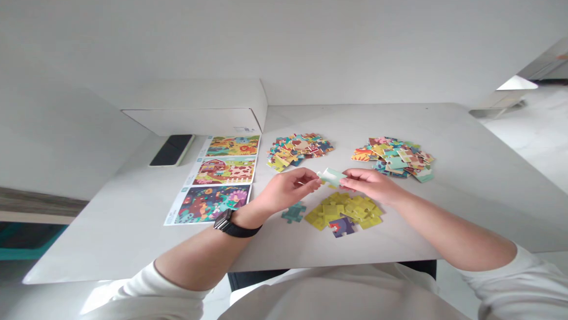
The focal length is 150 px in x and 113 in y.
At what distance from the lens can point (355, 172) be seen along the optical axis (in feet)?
0.971

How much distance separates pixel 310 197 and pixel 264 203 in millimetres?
147

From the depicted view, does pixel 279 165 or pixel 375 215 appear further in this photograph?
pixel 279 165

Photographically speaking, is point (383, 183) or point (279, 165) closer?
point (383, 183)

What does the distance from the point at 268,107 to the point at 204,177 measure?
0.454m

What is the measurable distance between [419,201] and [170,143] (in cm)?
76.9

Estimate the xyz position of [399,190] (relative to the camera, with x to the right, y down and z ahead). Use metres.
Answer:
(0.217, 0.075, 0.249)

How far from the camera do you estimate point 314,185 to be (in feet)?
0.946

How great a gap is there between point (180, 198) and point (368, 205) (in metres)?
0.474

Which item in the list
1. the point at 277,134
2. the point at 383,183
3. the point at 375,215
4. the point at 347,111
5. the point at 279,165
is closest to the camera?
the point at 383,183

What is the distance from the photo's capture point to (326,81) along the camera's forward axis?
63.5 cm

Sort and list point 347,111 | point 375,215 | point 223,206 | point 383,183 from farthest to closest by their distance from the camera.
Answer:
1. point 347,111
2. point 223,206
3. point 375,215
4. point 383,183

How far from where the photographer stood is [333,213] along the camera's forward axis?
1.084 ft

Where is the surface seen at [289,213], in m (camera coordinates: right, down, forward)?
(0.015, 0.169, 0.357)

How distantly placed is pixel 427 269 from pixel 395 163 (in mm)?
416

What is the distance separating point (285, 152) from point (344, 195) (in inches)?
9.17

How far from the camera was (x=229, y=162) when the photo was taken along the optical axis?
502mm

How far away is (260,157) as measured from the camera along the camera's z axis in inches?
19.58

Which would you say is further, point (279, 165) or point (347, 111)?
point (347, 111)

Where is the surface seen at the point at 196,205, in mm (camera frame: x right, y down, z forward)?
(-208, 148, 415)

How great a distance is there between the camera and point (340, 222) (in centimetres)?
31.4

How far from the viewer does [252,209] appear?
0.274m

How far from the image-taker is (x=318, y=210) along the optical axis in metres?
0.344
